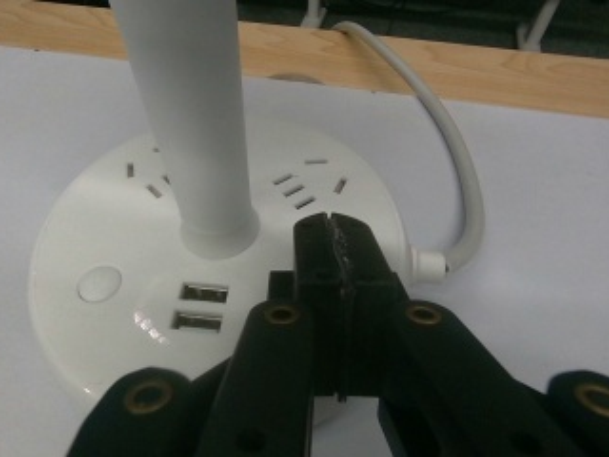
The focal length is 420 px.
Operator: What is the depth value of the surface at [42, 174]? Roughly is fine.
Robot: Close to 18 cm.
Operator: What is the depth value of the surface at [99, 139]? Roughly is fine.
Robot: Close to 20 cm.
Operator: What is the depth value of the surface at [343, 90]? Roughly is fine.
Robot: Close to 23 cm.
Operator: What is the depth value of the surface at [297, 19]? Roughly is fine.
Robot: Close to 156 cm.
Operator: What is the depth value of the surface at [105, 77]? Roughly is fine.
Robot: Close to 23 cm.
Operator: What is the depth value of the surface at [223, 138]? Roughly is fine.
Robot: Close to 9 cm.
